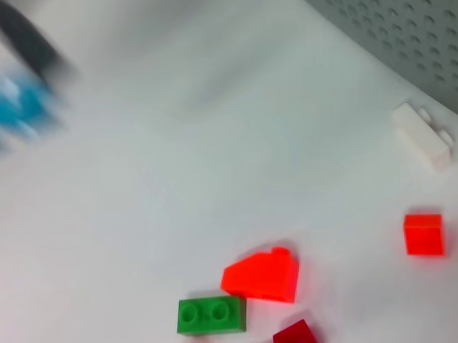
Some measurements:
<question>Seen in the photo, is the red cube at (423, 226) positioned left or right of the small green block at (216, 313)?</question>
<answer>Right.</answer>
<question>Suppose the fingers open to 37 mm. Is the small green block at (216, 313) narrow enough to slip between them?</question>
<answer>Yep.</answer>
<question>Considering the gripper fingers open to 6 mm, is the red cube at (423, 226) narrow enough to fit between them?</question>
<answer>Nope.</answer>
<question>To get to the red cube at (423, 226), does the small green block at (216, 313) need to travel up or down in the frame?</question>
<answer>Up.</answer>
